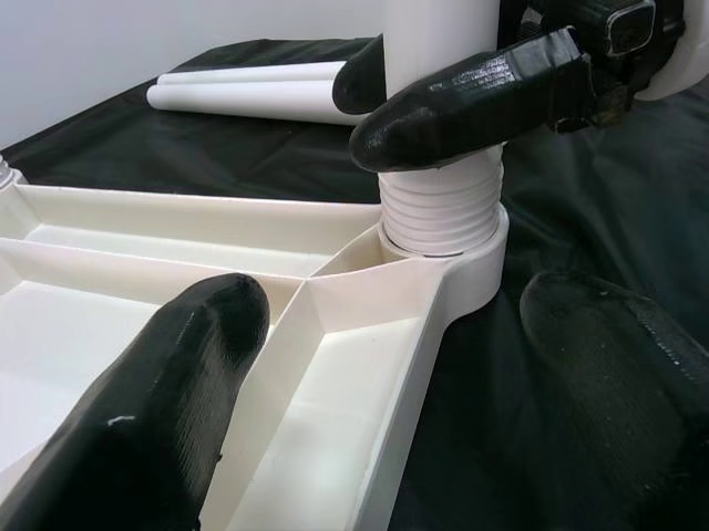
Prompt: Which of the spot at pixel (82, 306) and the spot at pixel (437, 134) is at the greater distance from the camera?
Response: The spot at pixel (82, 306)

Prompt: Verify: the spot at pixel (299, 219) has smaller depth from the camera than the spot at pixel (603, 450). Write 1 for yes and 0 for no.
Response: 0

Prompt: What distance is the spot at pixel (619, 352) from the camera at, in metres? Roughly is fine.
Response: 0.07 m

